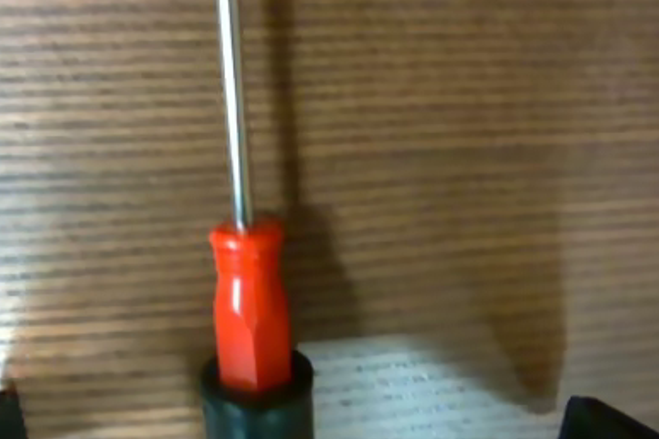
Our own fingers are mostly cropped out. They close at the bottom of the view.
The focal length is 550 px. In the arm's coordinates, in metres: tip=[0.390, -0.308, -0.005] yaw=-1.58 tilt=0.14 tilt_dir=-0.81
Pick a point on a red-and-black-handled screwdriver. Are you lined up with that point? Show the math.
Red-and-black-handled screwdriver: pixel (249, 324)
Where the gripper would land: (291, 421)
Error right in the image ≈ -0.006 m
Error up in the image ≈ 0.025 m
Image right, in the arm's axes = (cos(yaw), sin(yaw)) = (cos(-1.58), sin(-1.58)) = (-0.009, -1.000)
Image up, in the arm's axes = (-sin(yaw), cos(yaw)) = (1.000, -0.009)
Move = error right × image right + error up × image up = -0.006 × (-0.009, -1.000) + 0.025 × (1.000, -0.009) = (0.025, 0.006) m
New position = tip + move = (0.390, -0.308) + (0.025, 0.006) = (0.415, -0.302) m
Length of the move = √(0.025² + 0.006²) = 0.026 m
Lined up (within 0.02 m)? 0.026 ≥ 0.02, so no
